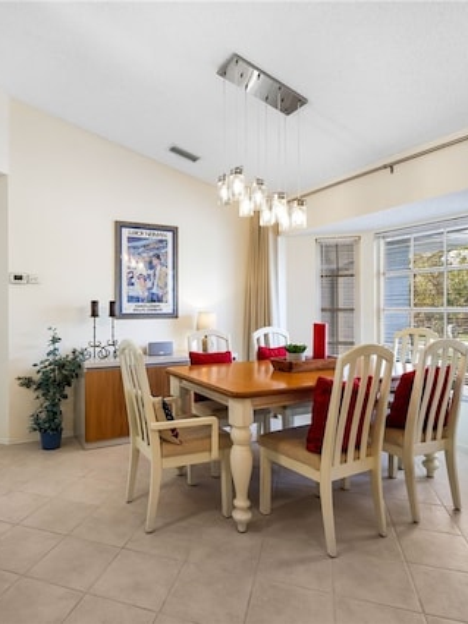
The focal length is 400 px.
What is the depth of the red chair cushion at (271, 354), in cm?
338.1
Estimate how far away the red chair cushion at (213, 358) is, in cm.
324.5
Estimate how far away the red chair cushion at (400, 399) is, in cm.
235.7
